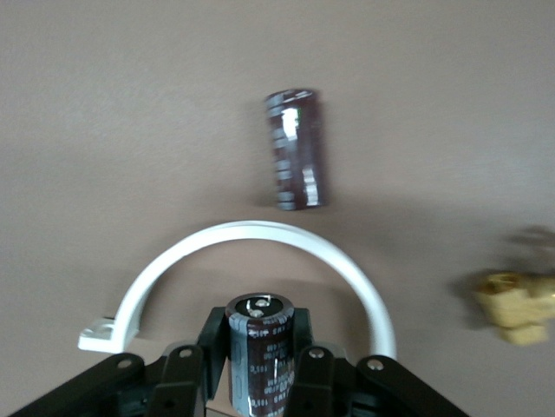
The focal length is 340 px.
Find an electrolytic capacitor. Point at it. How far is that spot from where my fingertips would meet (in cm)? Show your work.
Where the fingertips would meet: at (259, 339), depth ≈ 16.4 cm
Electrolytic capacitor: at (293, 109), depth ≈ 17.2 cm
Ahead = object depth − fingertip depth = 17.2 − 16.4 = 0.8 cm
Right of the fingertips ≈ 1.7 cm
Down from the fingertips ≈ -11.5 cm
Distance = √(ahead² + right² + down²) = √(0.8² + 1.7² + (-11.5)²) = 11.7 cm
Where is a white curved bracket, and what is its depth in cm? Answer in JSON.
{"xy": [108, 334], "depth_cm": 19.4}
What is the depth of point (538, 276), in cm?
20.1
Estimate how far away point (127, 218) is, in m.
0.20
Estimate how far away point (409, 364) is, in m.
0.21
